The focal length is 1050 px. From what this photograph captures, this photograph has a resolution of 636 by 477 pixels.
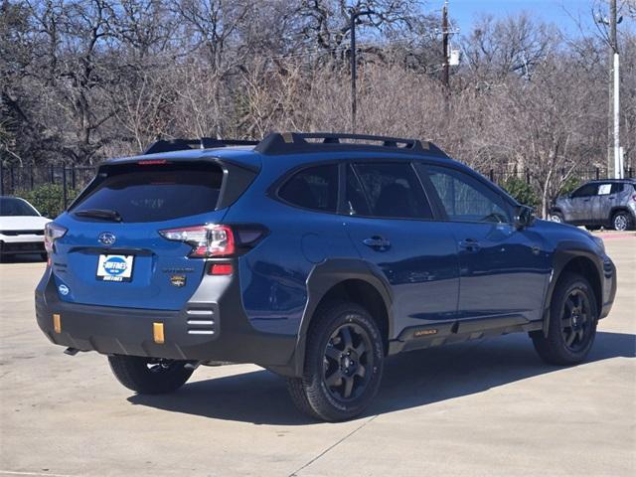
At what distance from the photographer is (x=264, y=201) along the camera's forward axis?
6633 millimetres

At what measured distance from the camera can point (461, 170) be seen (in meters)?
8.36

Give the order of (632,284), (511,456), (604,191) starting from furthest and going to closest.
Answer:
1. (604,191)
2. (632,284)
3. (511,456)

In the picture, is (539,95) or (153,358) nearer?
(153,358)

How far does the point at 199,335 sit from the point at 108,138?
36652mm

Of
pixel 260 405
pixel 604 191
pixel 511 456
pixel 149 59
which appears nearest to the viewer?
pixel 511 456

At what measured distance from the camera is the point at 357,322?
7004 millimetres

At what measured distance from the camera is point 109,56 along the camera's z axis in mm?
40625

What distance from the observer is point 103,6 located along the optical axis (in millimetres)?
40062

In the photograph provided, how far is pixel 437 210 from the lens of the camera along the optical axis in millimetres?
7887

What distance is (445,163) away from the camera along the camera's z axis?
26.9 feet

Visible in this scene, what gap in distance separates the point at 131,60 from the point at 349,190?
34.5 meters

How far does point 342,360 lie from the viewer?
6957 millimetres

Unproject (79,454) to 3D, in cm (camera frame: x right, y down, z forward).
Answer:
(-144, 130, 630)

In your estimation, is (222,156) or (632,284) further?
(632,284)

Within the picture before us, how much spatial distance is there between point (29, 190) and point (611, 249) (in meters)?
17.9

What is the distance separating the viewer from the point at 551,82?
3444cm

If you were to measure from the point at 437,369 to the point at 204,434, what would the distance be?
2.90m

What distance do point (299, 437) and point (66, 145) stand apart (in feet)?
121

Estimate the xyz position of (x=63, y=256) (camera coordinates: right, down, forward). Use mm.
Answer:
(-1708, 123, 7023)

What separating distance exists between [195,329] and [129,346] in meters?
0.54

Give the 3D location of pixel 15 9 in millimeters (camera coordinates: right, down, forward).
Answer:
(-11116, -8415, 38500)

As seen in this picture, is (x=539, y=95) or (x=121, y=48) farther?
(x=121, y=48)
